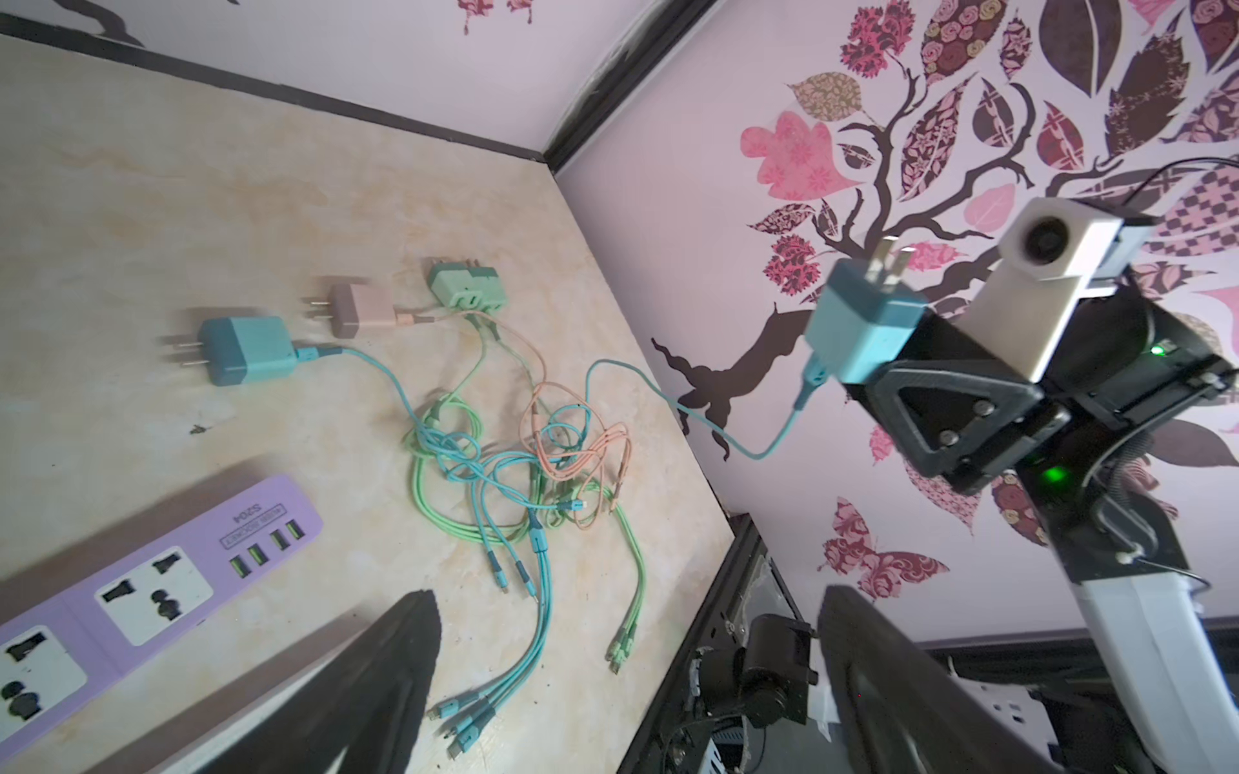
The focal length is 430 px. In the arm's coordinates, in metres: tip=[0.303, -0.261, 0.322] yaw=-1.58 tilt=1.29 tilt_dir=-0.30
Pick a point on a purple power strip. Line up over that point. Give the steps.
Purple power strip: at (113, 614)
Going straight down, the gripper lands at: (252, 716)
Gap right in the picture: about -0.081 m
Gap up in the picture: about 0.033 m
Picture right, in the arm's axes = (cos(yaw), sin(yaw)) = (cos(-1.58), sin(-1.58)) = (-0.009, -1.000)
Picture up, in the arm's axes = (-sin(yaw), cos(yaw)) = (1.000, -0.009)
Move = gap right * picture right + gap up * picture up = -0.081 * (-0.009, -1.000) + 0.033 * (1.000, -0.009) = (0.034, 0.081) m
Target = tip + move = (0.303, -0.261) + (0.034, 0.081) = (0.337, -0.180) m
Distance to move = sqrt(0.034^2 + 0.081^2) = 0.088 m
Lined up to begin with (within 0.02 m)? 0.088 >= 0.02, so no
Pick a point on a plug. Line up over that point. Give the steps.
Plug: at (466, 286)
Going straight down, the gripper lands at: (252, 716)
Gap right in the picture: about 0.025 m
Gap up in the picture: about 0.353 m
Picture right, in the arm's axes = (cos(yaw), sin(yaw)) = (cos(-1.58), sin(-1.58)) = (-0.009, -1.000)
Picture up, in the arm's axes = (-sin(yaw), cos(yaw)) = (1.000, -0.009)
Move = gap right * picture right + gap up * picture up = 0.025 * (-0.009, -1.000) + 0.353 * (1.000, -0.009) = (0.353, -0.028) m
Target = tip + move = (0.303, -0.261) + (0.353, -0.028) = (0.656, -0.289) m
Distance to move = sqrt(0.353^2 + (-0.028)^2) = 0.354 m
Lined up to begin with (within 0.02 m)? 0.354 >= 0.02, so no
